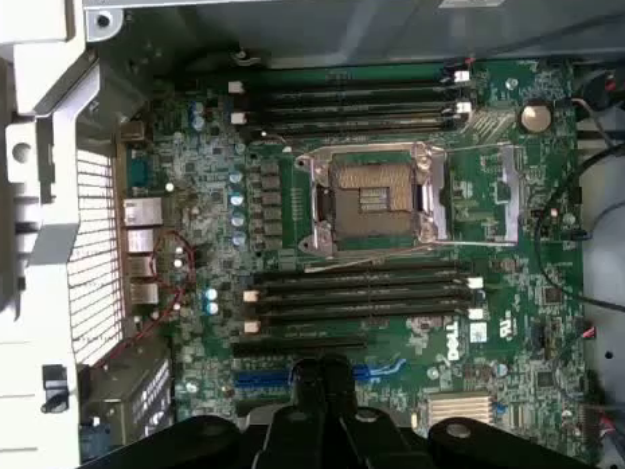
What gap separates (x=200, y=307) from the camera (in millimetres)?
360

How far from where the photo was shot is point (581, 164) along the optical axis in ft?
1.21

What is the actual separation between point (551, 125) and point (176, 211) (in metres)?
0.26

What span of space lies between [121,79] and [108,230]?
0.305 feet

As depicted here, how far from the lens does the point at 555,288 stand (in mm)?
373

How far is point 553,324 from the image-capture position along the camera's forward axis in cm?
37.5

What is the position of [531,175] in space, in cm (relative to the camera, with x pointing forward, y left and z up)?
(36.7, -14.9, 4.1)

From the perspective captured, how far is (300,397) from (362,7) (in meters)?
0.18

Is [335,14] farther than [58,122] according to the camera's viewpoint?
Yes

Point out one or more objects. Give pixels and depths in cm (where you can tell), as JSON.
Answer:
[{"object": "open processor socket", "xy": [377, 198], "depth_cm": 36.1}, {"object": "motherboard", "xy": [497, 156]}, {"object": "ram", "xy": [360, 301], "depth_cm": 36.5}]

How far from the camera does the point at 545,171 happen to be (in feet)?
1.20

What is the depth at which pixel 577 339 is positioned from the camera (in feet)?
1.23

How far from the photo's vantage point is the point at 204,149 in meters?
0.35

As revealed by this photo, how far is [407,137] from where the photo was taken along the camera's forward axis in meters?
0.36

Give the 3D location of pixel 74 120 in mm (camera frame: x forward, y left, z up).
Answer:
(218, 101, 49)

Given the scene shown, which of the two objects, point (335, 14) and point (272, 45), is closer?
point (335, 14)

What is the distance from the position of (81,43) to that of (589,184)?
13.01 inches
